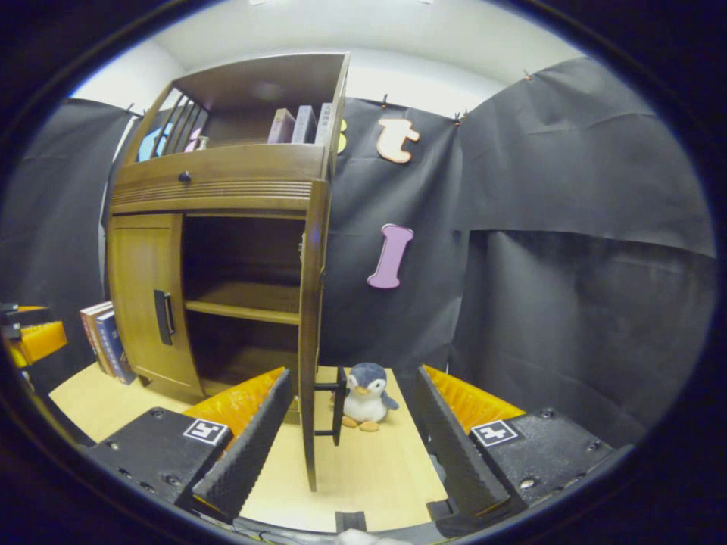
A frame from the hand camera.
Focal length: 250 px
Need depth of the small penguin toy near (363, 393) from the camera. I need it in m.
0.525 m

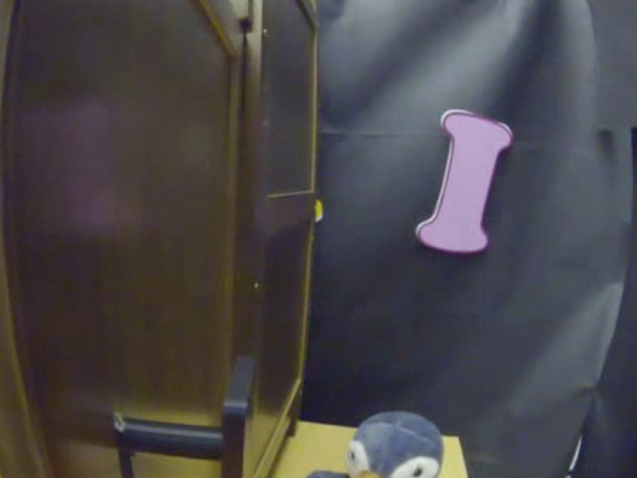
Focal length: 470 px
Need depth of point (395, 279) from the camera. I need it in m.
0.870 m

